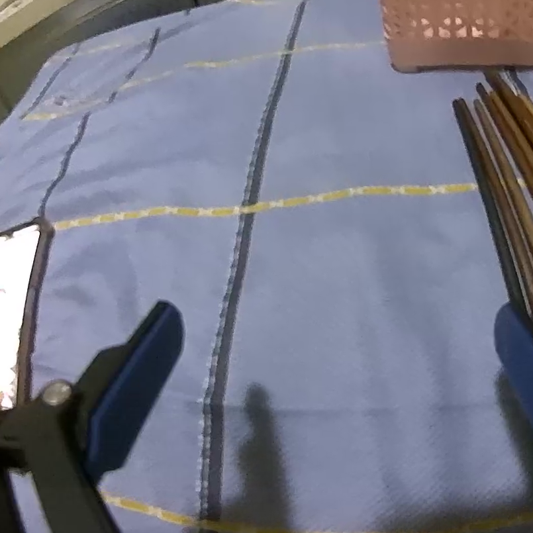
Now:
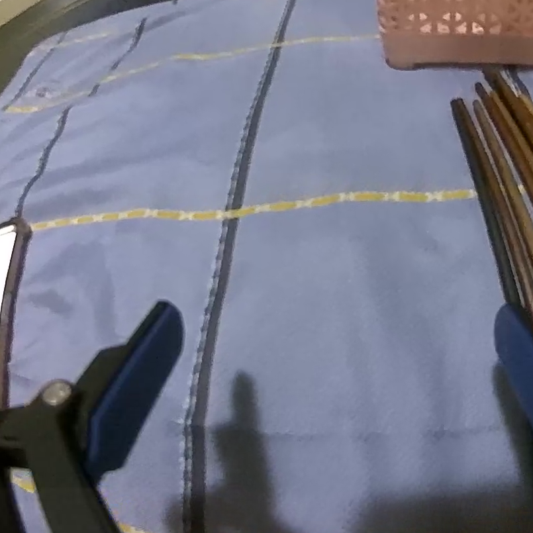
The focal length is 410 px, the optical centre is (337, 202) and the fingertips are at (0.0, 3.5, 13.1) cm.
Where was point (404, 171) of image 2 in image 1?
[409, 168]
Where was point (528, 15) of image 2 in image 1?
[524, 19]
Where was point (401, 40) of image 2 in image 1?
[405, 45]
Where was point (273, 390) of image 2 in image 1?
[287, 371]
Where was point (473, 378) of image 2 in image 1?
[477, 358]
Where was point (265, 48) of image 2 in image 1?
[276, 55]
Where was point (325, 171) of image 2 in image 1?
[334, 170]
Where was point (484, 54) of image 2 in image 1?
[484, 57]
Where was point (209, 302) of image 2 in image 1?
[227, 290]
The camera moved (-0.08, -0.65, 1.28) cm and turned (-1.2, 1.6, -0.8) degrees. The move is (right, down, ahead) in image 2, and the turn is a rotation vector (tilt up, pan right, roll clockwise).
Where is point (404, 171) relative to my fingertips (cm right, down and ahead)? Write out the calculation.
In image 1: (409, 168)
Lens distortion: small
Corrected for the turn = (409, 168) rotated by (1.2, -1.6, 0.8) degrees = (398, 160)
Parallax in y = 160 - 171 = -11 px
Pixels from centre = 160 - 202 = -42 px
Depth = (focal length * move down - pixels from centre * move ahead) / parallax = (410 * (-0.65) - (-42) * 1.28) / (-11) = (-266.5 - (-53.76)) / (-11) = -212.74 / (-11) = 19.3 cm
Right of the camera = (x - centre x) * depth / focal length = (404 - 337) * 19.3 / 410 = 3.2 cm
Down from the camera = (y - centre y) * depth / focal length = (171 - 202) * 19.3 / 410 = -1.5 cm
From the fingertips = (right, down, depth) - fingertips = (3.2, -1.5, 19.3) - (0.0, 3.5, 13.1) = (3.2, -5.0, 6.2) cm
If I closed now, would that point be between the fingertips? no
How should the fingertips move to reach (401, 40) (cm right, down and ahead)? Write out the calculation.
In image 1: (405, 45)
Lens distortion: too large to triangulate
Depth: about 24.1 cm
Right of the camera: about 4.0 cm
Down from the camera: about -10.2 cm
From the fingertips = (right, down, depth) - fingertips = (4.0, -10.2, 24.1) - (0.0, 3.5, 13.1) = (4.0, -13.7, 11.0) cm
If I closed now, would that point be between the fingertips? no
